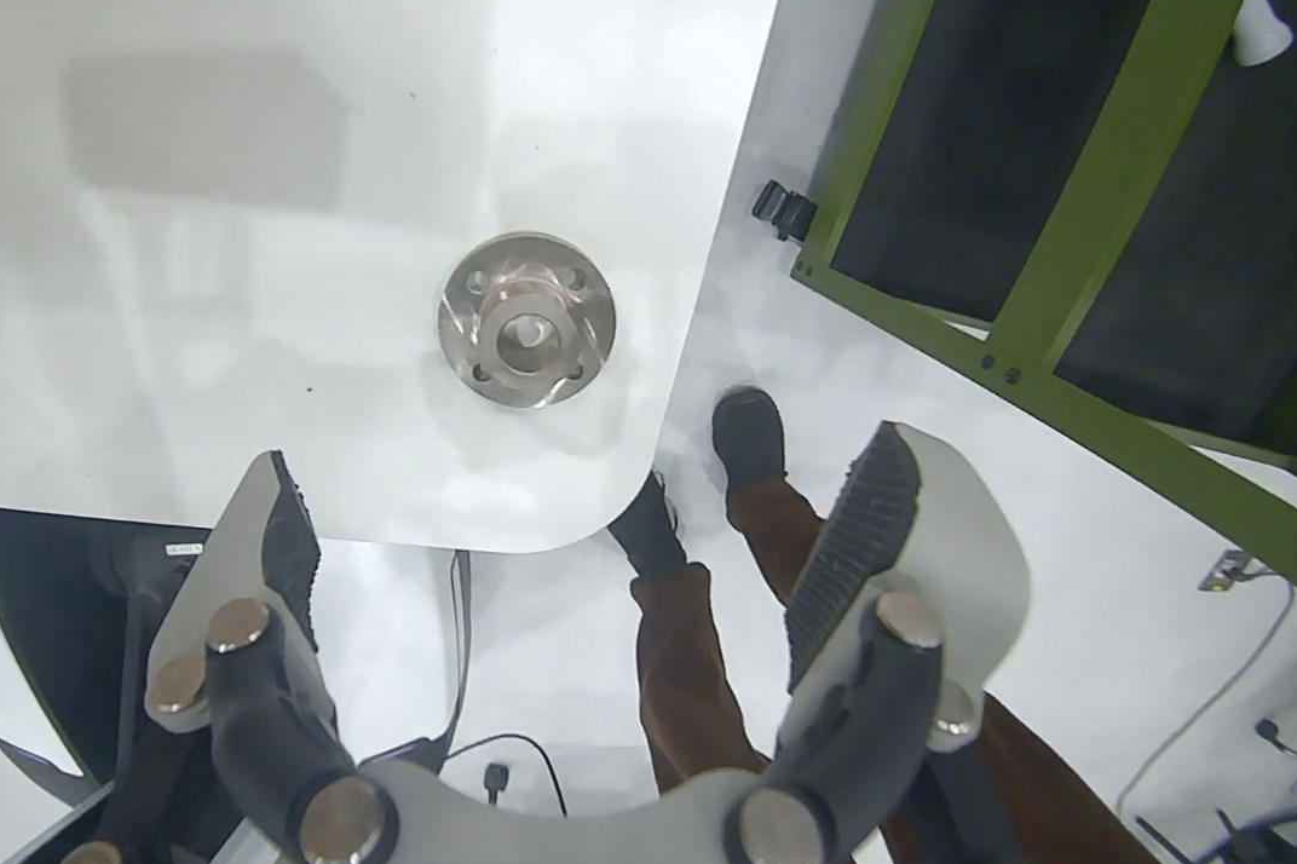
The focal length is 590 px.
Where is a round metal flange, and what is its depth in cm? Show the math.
Position in the image: (529, 320)
Endpoints: (456, 267), (597, 373)
Size in the image = √((597 - 456)² + (373 - 267)²) = 176 px
Real size ≈ 5.5 cm
Depth = focal length × real size / size in the image = 590 × 5.5 / 176 = 18.4 cm
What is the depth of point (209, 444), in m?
0.20
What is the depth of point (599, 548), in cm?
106.0
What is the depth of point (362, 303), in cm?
18.3
